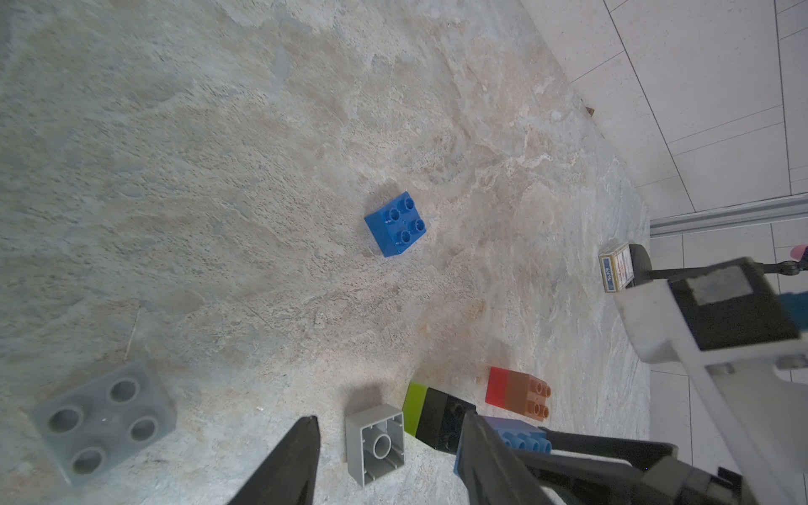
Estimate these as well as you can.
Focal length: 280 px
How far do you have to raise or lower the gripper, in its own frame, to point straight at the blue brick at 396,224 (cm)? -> Up by 2.5 centimetres.
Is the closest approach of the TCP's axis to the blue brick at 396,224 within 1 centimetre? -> No.
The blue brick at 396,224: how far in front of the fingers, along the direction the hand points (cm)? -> Approx. 12.0 centimetres.
